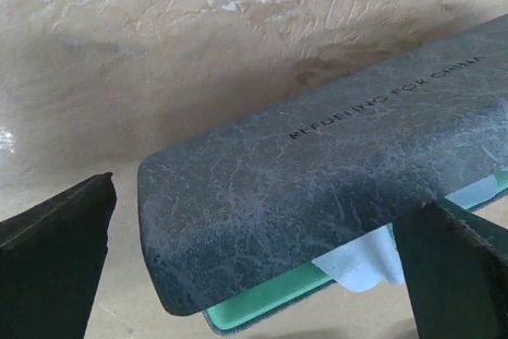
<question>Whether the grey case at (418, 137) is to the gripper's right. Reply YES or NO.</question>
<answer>YES.</answer>
